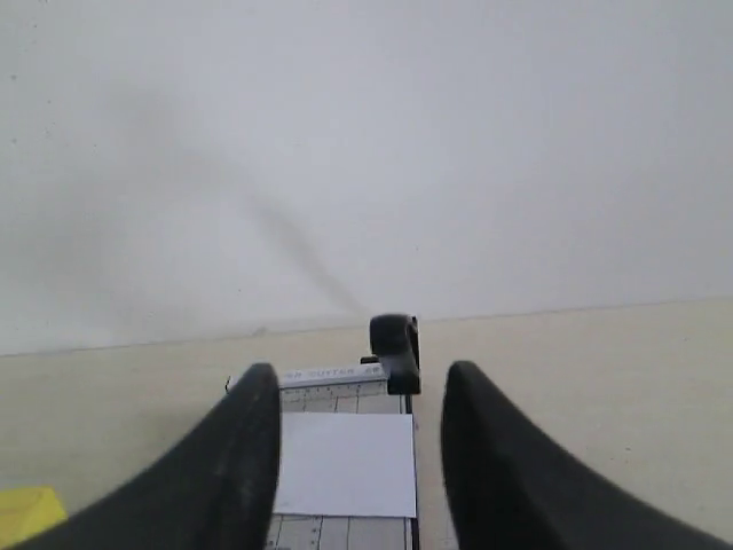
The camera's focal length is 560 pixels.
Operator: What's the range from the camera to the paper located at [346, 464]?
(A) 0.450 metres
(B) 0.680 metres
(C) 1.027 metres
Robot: A
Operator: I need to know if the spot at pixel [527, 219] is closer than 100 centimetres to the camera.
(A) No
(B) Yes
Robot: B
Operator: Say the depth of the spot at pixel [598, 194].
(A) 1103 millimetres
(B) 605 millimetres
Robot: B
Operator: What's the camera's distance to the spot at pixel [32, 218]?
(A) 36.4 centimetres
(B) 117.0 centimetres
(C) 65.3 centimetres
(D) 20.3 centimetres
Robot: C
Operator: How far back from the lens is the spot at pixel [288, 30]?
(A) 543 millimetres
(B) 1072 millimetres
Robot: A
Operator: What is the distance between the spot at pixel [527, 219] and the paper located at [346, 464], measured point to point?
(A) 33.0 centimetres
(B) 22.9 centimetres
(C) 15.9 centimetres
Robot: A
